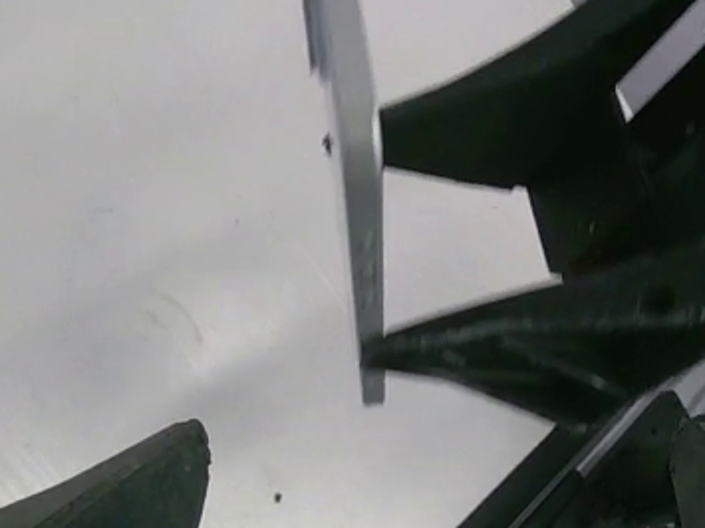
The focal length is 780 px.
> From this vantage point, how far off is point 596,453? Answer in meters. Reply in plain English.
In this image, the depth of point 596,453 is roughly 0.610 meters.
> From this vantage point, how far off is point 16,286? Answer in meters. Reply in plain English.
In this image, the depth of point 16,286 is roughly 0.450 meters.
> From this vantage point, how far off is point 602,157? Answer in meters. Reply in plain English.
In this image, the depth of point 602,157 is roughly 0.255 meters.
> From this vantage point, how far off is point 241,431? Answer in meters. Reply in plain English.
In this image, the depth of point 241,431 is roughly 0.484 meters.
